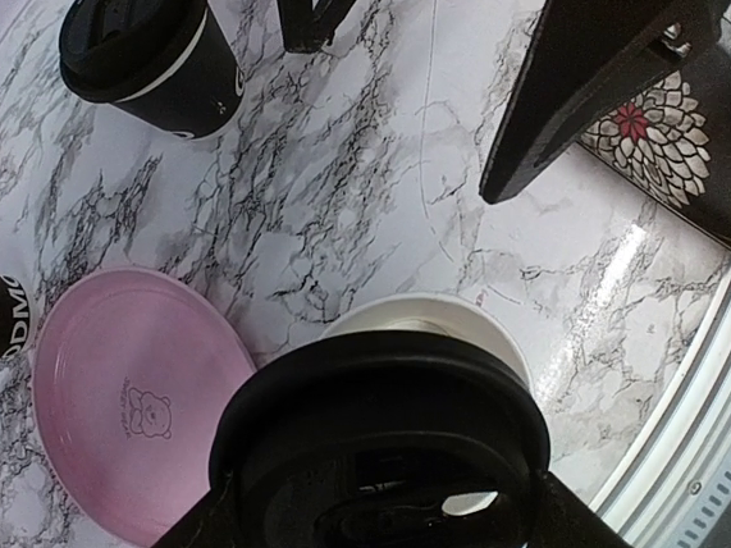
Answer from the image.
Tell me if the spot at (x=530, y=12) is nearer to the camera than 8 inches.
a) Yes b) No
b)
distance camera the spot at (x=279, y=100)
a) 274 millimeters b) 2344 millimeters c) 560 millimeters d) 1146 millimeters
a)
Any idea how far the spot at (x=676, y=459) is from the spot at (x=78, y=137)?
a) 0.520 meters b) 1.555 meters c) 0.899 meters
a)
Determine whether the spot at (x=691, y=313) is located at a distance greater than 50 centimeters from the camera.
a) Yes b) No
b)
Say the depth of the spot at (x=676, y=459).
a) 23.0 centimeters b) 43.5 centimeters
a)
